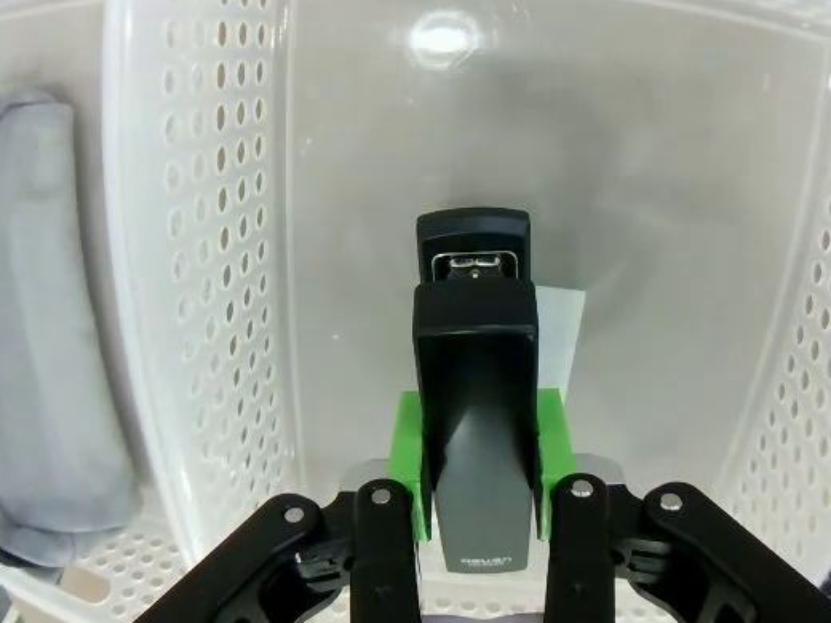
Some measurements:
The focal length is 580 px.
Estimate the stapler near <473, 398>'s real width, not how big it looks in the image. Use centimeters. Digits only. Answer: 2.5
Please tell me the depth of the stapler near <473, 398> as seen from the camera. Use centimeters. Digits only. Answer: 12.1
